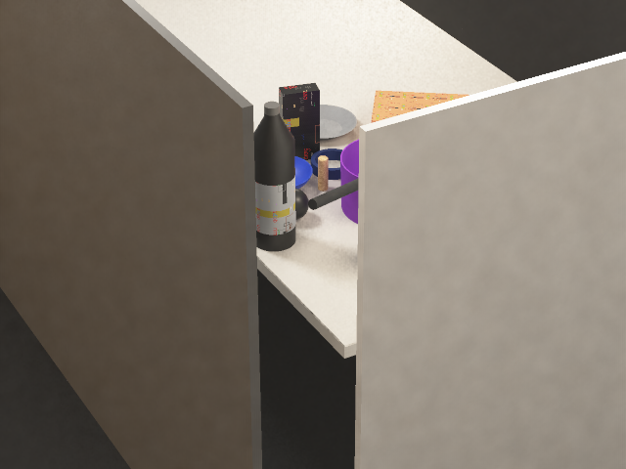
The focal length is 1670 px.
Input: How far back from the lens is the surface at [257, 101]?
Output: 12.8 feet.
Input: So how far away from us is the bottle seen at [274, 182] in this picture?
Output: 10.7 feet.
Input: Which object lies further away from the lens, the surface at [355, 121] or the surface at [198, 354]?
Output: The surface at [355, 121].
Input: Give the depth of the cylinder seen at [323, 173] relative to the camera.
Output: 11.6 feet.
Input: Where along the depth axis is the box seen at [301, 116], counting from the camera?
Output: 11.8 feet.
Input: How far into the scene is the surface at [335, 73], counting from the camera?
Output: 13.1 feet.
